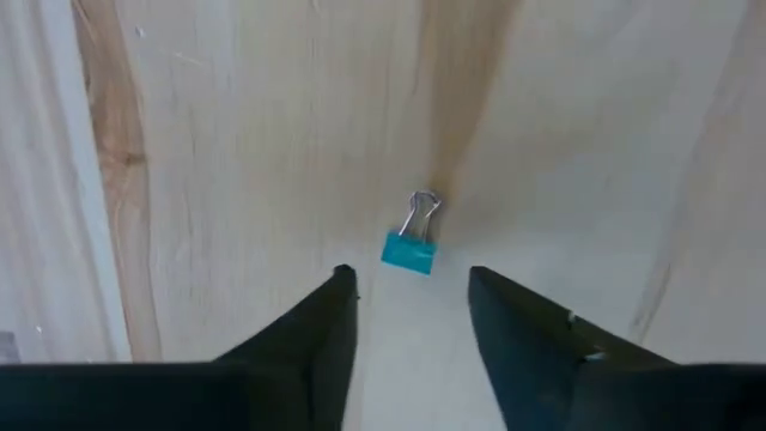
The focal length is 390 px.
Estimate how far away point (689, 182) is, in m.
0.113
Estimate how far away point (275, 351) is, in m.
0.061
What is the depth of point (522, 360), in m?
0.076
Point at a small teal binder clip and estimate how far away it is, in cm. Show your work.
Position in the image: (408, 250)
Edges: (405, 267), (427, 191)
Apparent size = √((427 − 405)² + (267 − 191)²) = 79 px
True size ≈ 2.4 cm
Distance from the camera = focal length × true size / apparent size = 390 × 2.4 / 79 = 11.8 cm
